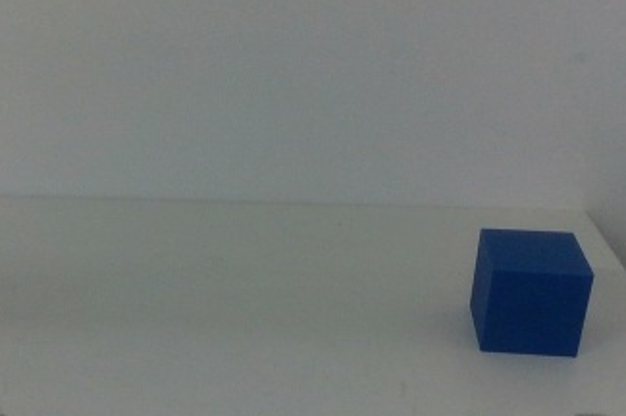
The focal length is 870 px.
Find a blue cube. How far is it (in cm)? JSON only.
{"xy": [532, 291], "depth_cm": 45.5}
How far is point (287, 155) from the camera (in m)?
0.644
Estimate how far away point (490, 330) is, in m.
0.472
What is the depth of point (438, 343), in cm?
48.8
